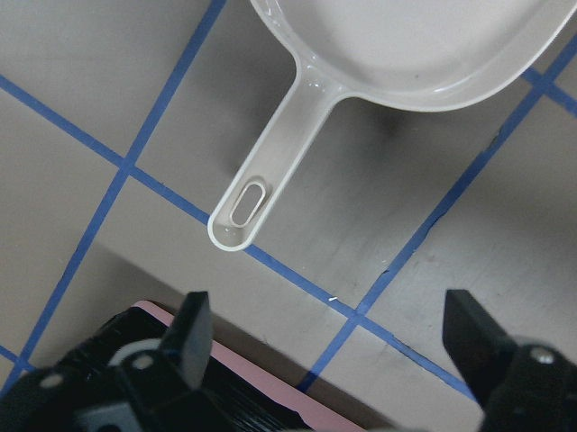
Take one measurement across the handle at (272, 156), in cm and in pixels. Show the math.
Real size ≈ 15.9 cm
Endpoints: (216, 245), (324, 75)
Apparent size = sqrt((324 - 216)^2 + (245 - 75)^2) = 201 px
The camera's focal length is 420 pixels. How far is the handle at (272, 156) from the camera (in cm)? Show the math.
Distance from the camera = focal length * real size / apparent size = 420 * 15.9 / 201 = 33.2 cm
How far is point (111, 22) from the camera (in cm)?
34.5
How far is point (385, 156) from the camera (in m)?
0.357
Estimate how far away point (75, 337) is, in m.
0.414
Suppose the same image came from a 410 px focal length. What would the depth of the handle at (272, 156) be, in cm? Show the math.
Distance from the camera = focal length * real size / apparent size = 410 * 15.9 / 201 = 32.4 cm
